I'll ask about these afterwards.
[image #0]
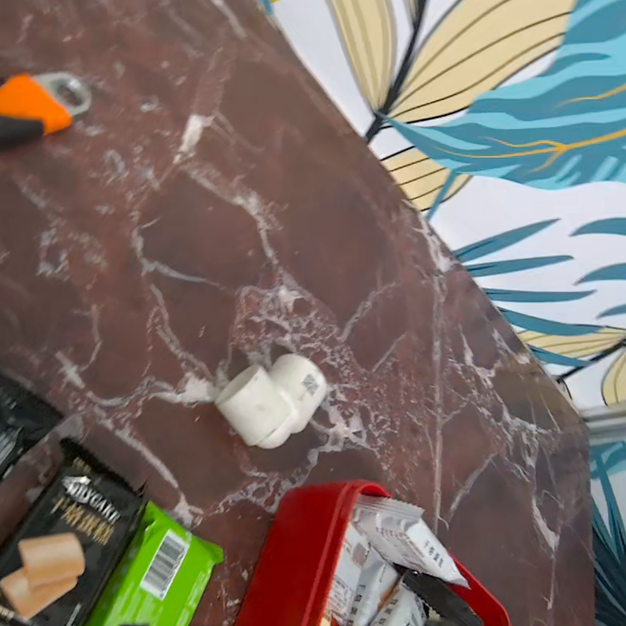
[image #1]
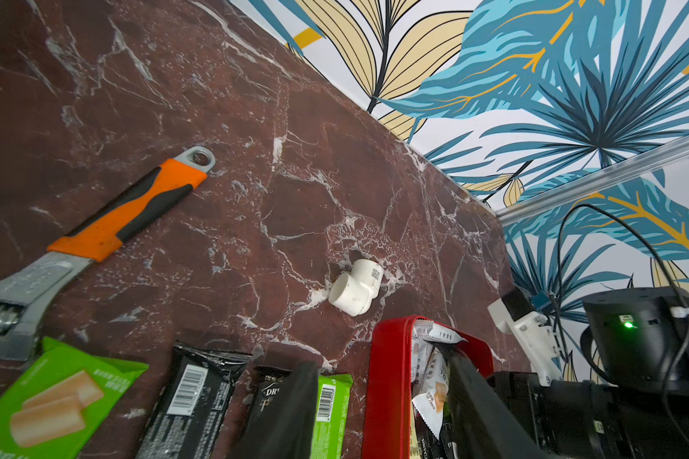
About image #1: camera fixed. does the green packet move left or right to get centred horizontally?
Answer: right
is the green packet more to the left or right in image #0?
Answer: left
